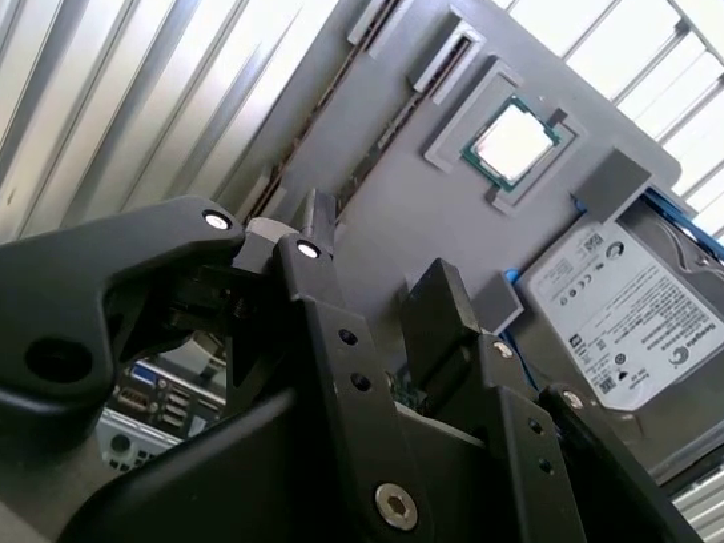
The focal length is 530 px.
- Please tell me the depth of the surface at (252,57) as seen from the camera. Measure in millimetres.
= 252
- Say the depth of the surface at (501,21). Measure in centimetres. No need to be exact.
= 24
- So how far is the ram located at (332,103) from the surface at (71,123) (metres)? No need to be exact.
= 0.13
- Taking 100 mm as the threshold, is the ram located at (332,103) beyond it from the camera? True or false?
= True
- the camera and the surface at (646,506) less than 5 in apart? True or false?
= True
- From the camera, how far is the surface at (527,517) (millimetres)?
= 74
